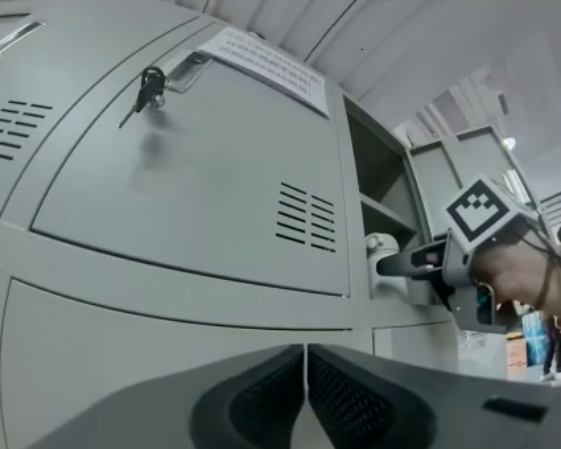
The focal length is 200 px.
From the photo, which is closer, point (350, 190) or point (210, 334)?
point (210, 334)

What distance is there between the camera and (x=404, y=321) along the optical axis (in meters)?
0.202

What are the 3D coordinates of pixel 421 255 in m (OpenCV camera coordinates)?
(0.171, 0.035, 0.204)

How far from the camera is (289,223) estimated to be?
0.588ft

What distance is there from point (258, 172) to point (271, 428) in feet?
0.608

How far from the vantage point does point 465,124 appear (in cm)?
309.7

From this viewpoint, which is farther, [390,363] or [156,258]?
[156,258]

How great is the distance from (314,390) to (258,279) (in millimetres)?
83

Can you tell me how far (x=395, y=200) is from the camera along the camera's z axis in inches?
20.70

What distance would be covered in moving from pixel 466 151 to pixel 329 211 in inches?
18.57

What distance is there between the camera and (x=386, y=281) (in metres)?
0.278

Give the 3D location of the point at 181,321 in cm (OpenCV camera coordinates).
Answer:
(-6.2, 5.8, 10.9)

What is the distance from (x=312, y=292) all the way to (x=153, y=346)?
0.124 meters

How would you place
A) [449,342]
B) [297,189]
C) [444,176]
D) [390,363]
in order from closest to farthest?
[390,363] < [297,189] < [449,342] < [444,176]

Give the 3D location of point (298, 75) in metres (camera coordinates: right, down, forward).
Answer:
(0.027, -0.267, 0.316)

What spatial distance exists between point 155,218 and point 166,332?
0.242 feet

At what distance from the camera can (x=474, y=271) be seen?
139 millimetres

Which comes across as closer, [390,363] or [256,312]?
[390,363]

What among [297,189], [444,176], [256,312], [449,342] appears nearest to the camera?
[256,312]

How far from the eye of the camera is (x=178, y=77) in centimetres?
18.6

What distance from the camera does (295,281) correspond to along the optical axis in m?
0.157

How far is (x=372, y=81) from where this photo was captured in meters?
1.224

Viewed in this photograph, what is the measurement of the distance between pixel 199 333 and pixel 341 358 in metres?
0.086
